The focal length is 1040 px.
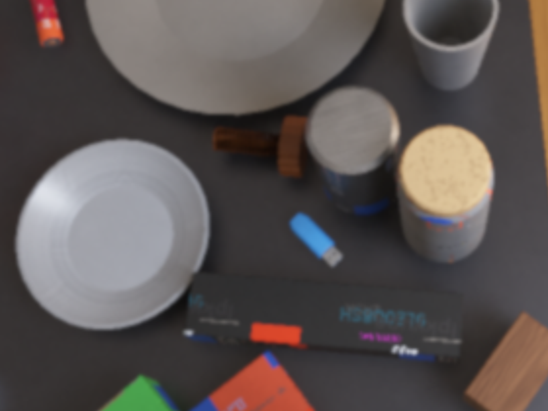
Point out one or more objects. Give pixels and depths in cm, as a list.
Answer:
- bolt [271, 143]: 83.7 cm
- USB stick [316, 239]: 83.3 cm

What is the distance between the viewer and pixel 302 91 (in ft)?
2.81

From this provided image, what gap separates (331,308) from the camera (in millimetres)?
792

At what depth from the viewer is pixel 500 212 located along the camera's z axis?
2.711ft

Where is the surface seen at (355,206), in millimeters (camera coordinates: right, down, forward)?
(63, 1, 815)

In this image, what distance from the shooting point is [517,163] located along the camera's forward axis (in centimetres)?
83.4

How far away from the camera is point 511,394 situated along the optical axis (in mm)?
734

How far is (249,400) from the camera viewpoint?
0.79 m

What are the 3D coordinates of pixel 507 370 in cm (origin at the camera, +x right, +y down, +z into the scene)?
(16.6, 11.8, 73.9)

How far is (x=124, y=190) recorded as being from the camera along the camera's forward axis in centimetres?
87.4

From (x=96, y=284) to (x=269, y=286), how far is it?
14.5cm

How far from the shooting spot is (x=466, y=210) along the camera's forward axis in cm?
68.5
